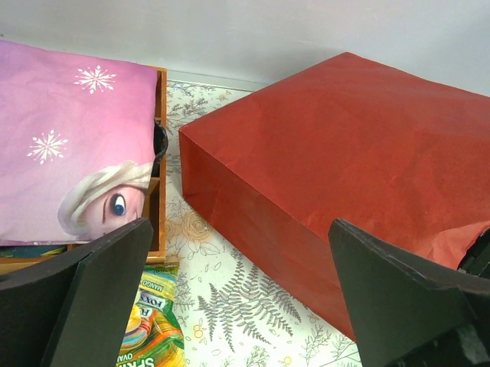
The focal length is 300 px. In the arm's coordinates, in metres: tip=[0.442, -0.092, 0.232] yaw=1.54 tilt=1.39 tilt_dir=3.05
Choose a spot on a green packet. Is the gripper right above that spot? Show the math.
Green packet: at (154, 336)
Where the gripper would land: (182, 294)
Error right in the picture ≈ -0.026 m
Error up in the picture ≈ -0.044 m
Picture right, in the arm's axes = (cos(yaw), sin(yaw)) = (cos(1.54), sin(1.54)) = (0.031, 1.000)
Picture up, in the arm's axes = (-sin(yaw), cos(yaw)) = (-1.000, 0.031)
Move = error right × picture right + error up × picture up = -0.026 × (0.031, 1.000) + (-0.044) × (-1.000, 0.031) = (0.043, -0.027) m
Target = tip + move = (0.442, -0.092) + (0.043, -0.027) = (0.485, -0.119) m
Length of the move = √(0.043² + (-0.027)²) = 0.051 m
Lined up (within 0.02 m)? 0.051 ≥ 0.02, so no
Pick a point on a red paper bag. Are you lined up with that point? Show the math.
Red paper bag: at (361, 141)
Where the gripper would land: (182, 294)
Error right in the picture ≈ 0.136 m
Error up in the picture ≈ 0.121 m
Picture right, in the arm's axes = (cos(yaw), sin(yaw)) = (cos(1.54), sin(1.54)) = (0.031, 1.000)
Picture up, in the arm's axes = (-sin(yaw), cos(yaw)) = (-1.000, 0.031)
Move = error right × picture right + error up × picture up = 0.136 × (0.031, 1.000) + 0.121 × (-1.000, 0.031) = (-0.117, 0.140) m
Target = tip + move = (0.442, -0.092) + (-0.117, 0.140) = (0.325, 0.048) m
Length of the move = √((-0.117)² + 0.140²) = 0.182 m
Lined up (within 0.02 m)? 0.182 ≥ 0.02, so no
